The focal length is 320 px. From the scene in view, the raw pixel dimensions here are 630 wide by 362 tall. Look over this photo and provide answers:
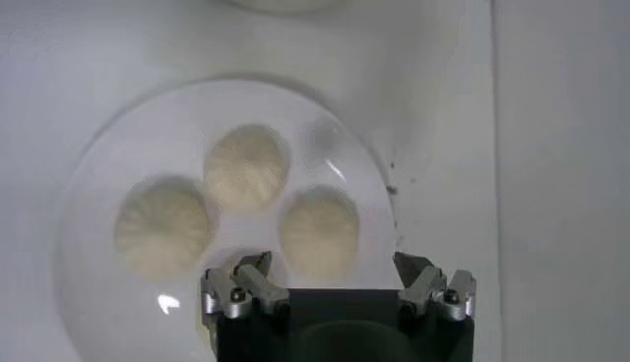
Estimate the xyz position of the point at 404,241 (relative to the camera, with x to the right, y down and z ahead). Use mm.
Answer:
(94, 65, 355)

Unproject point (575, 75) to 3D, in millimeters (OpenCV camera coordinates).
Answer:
(341, -142, 424)

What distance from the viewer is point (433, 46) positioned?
388mm

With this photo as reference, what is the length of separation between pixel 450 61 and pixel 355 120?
0.146 meters

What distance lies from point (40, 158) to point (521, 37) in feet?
1.823

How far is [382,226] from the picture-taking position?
0.342 meters

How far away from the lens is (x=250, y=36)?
13.56 inches

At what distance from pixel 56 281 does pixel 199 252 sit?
0.124 metres

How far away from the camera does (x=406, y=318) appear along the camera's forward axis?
0.478ft

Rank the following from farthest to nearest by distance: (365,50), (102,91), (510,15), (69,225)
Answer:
(510,15)
(365,50)
(102,91)
(69,225)

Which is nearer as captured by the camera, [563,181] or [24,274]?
[24,274]

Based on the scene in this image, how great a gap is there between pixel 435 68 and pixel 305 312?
34.1cm

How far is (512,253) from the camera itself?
384 mm

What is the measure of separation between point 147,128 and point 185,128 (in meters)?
0.034

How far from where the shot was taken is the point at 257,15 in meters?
0.348

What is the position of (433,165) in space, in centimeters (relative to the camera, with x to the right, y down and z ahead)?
(13.4, -1.9, 37.5)

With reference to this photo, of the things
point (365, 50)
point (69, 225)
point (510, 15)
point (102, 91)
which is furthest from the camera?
point (510, 15)

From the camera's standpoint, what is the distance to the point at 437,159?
1.236ft

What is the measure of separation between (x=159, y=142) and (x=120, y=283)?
13.4 cm

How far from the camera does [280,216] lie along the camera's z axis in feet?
1.086

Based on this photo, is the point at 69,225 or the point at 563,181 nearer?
the point at 69,225

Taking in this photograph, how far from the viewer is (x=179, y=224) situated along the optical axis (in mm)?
307

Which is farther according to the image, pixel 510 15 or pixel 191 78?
pixel 510 15
